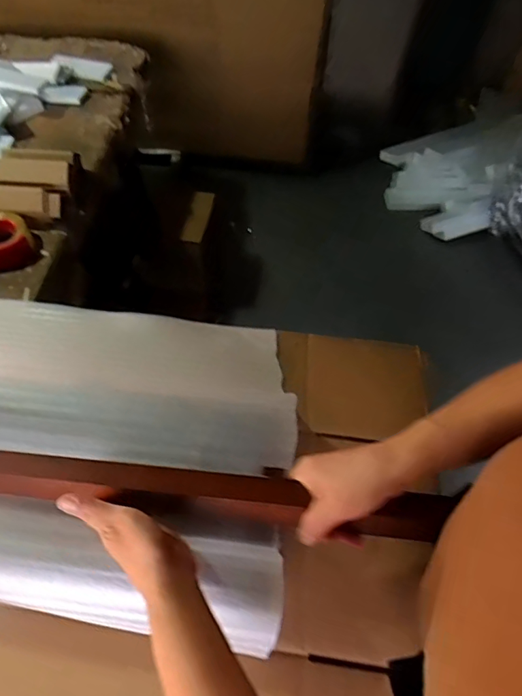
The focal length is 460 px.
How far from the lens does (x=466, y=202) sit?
6.257ft

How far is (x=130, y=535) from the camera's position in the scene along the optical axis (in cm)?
37.4

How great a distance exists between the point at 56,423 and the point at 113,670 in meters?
0.288

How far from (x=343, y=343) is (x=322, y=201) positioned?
130.7cm

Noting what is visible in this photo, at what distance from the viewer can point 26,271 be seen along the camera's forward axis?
0.883 metres

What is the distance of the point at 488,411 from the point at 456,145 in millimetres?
1867

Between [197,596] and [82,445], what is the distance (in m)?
0.220

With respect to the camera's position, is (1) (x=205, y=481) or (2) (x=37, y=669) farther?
(2) (x=37, y=669)

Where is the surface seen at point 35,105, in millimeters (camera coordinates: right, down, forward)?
(-577, -623, 1110)

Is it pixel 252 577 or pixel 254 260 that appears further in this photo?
pixel 254 260

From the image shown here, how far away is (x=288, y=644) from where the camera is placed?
0.546 meters

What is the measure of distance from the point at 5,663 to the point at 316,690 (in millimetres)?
359

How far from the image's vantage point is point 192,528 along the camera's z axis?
0.460m

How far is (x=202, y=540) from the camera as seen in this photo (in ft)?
1.518

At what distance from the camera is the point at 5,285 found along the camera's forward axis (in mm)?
865

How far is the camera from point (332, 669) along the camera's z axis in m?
0.536

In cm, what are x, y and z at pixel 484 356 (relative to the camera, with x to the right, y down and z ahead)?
(75.3, 2.9, 163.9)

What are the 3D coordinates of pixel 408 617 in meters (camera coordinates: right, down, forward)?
(0.171, 0.317, 0.561)

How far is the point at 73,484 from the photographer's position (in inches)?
16.49

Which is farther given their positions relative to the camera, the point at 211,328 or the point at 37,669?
the point at 211,328

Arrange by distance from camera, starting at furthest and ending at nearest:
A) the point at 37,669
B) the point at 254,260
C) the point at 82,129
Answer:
the point at 254,260, the point at 82,129, the point at 37,669

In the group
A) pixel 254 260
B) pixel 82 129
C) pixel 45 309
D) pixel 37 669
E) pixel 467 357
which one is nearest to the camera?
pixel 37 669

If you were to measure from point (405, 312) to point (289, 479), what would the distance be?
1441mm
